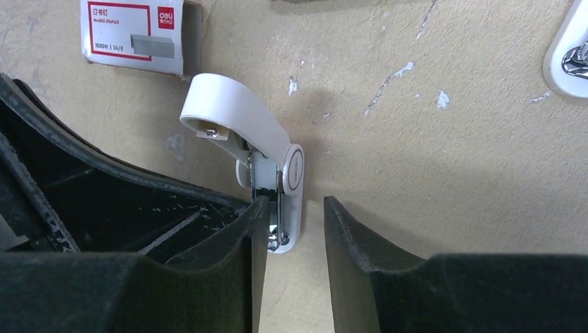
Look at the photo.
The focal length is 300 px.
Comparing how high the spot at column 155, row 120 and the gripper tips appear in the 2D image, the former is higher.
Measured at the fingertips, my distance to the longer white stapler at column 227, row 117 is 6.5 centimeters.
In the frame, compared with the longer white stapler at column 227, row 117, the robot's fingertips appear lower.
